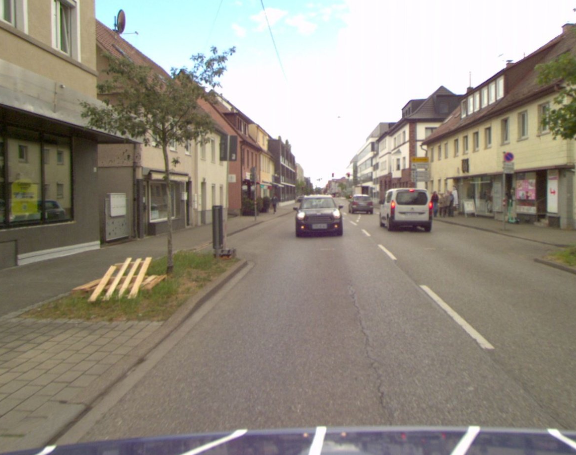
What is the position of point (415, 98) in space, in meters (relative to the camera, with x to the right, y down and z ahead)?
(14.49, -14.50, 48.81)

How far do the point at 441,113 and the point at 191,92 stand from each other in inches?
1707

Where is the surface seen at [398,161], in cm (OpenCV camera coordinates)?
(1326, -777, 5182)

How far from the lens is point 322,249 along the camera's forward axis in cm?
1325

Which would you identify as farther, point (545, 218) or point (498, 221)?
point (498, 221)

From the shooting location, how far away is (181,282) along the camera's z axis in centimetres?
852

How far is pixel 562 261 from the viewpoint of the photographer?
31.7ft

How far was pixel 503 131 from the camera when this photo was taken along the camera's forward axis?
23.0 meters

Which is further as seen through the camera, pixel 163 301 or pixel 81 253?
pixel 81 253

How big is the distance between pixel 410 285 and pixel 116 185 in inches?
459

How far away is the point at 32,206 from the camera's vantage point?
1047cm

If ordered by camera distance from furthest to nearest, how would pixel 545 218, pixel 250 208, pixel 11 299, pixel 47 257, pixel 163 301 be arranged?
pixel 250 208 → pixel 545 218 → pixel 47 257 → pixel 11 299 → pixel 163 301

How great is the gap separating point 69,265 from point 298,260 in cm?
533

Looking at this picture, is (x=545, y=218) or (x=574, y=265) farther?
(x=545, y=218)

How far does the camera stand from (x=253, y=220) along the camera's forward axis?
28475mm

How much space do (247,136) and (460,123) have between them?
656 inches

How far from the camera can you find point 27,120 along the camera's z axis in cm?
816

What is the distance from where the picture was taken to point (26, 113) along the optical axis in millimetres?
8053

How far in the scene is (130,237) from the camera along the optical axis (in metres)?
16.0

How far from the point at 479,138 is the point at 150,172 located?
2057 centimetres

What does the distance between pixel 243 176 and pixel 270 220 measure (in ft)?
16.6

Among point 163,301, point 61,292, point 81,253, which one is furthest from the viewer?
point 81,253

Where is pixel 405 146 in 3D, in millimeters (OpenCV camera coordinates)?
(13424, -9110, 49493)
